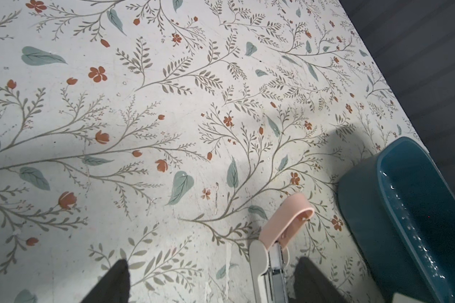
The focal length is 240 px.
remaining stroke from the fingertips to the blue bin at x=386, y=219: 12.8cm
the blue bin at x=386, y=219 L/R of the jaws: right
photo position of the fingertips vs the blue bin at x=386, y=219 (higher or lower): lower
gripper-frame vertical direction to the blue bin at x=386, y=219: down
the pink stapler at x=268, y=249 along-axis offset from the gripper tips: 8.7cm
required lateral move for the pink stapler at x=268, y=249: right
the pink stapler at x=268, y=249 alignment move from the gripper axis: right: 5.1cm; down: 9.4cm
